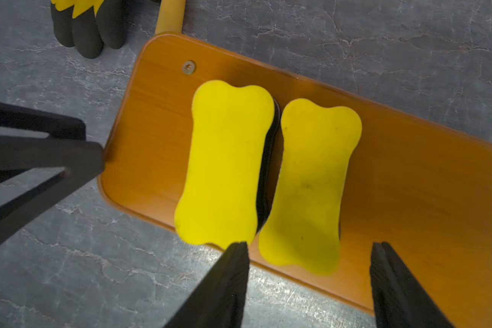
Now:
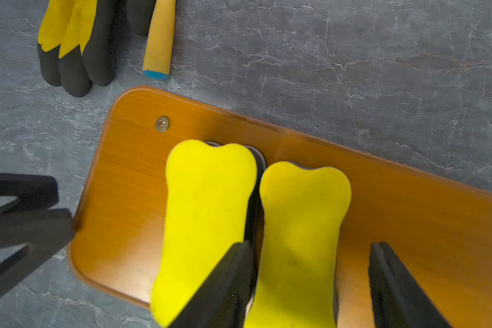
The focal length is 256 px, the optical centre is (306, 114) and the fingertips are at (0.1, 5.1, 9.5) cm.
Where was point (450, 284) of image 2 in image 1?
[442, 217]
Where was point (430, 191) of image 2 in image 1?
[430, 137]
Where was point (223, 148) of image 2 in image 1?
[245, 88]
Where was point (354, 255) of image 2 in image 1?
[359, 190]
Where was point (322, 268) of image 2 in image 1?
[332, 192]
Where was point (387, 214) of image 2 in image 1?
[390, 155]
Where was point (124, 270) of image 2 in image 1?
[151, 197]
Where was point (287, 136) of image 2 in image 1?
[303, 84]
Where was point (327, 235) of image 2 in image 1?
[338, 164]
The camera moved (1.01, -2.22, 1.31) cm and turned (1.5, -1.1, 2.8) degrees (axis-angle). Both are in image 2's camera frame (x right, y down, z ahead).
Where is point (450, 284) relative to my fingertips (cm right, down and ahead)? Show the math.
Match in image 1: (442, 217)
Lens distortion: small
Corrected for the turn = (442, 217) rotated by (-1.5, 1.1, -2.8) degrees = (455, 219)
Parallax in y = 219 − 284 = -65 px
Pixels from centre = 219 − 114 = 105 px
Depth = (focal length × move down − pixels from centre × move ahead) / parallax = (256 × (-2.22) − 105 × 1.31) / (-65) = (-568.32 − 137.55) / (-65) = -705.87 / (-65) = 10.9 cm
Right of the camera ≈ 6.1 cm
Down from the camera ≈ 6.8 cm
Offset = (right, down, depth) − fingertips = (6.1, 6.8, 10.9) − (0.1, 5.1, 9.5) = (6.0, 1.7, 1.4) cm
Would the fingertips close on that exact spot? no
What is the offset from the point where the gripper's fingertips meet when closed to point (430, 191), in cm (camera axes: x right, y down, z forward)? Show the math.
Match in image 1: (430, 137)
Lens distortion: small
Corrected for the turn = (430, 137) rotated by (-1.5, 1.1, -2.8) degrees = (438, 138)
Parallax in y = 138 − 191 = -53 px
Pixels from centre = 138 − 114 = 24 px
Depth = (focal length × move down − pixels from centre × move ahead) / parallax = (256 × (-2.22) − 24 × 1.31) / (-53) = (-568.32 − 31.44) / (-53) = -599.76 / (-53) = 11.3 cm
Right of the camera ≈ 5.5 cm
Down from the camera ≈ 3.2 cm
Offset = (right, down, depth) − fingertips = (5.5, 3.2, 11.3) − (0.1, 5.1, 9.5) = (5.4, -1.9, 1.8) cm
Would the fingertips close on that exact spot? no
